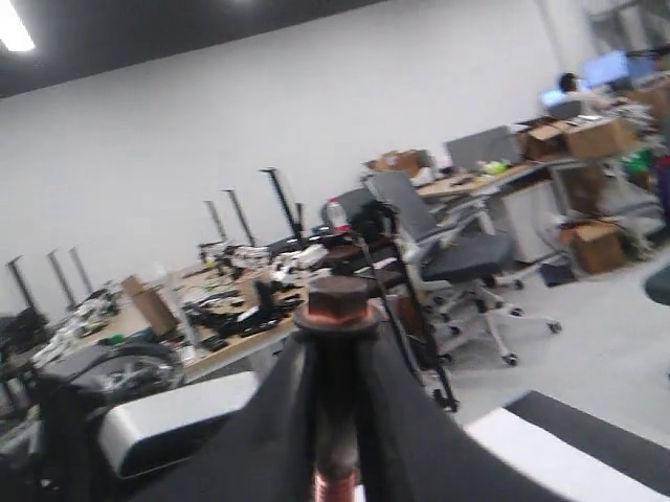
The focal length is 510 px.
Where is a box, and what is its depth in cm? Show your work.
Pixel: (603, 138)
Edges: (599, 120), (604, 157)
Size in the image = sqrt((604 - 599)^2 + (157 - 120)^2) = 37 px
Physical size: about 21.9 cm
Distance from the camera = focal length * physical size / size in the image = 510 * 21.9 / 37 = 301.9 cm
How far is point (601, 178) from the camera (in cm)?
347.2
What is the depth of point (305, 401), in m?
0.09
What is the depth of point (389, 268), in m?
2.48
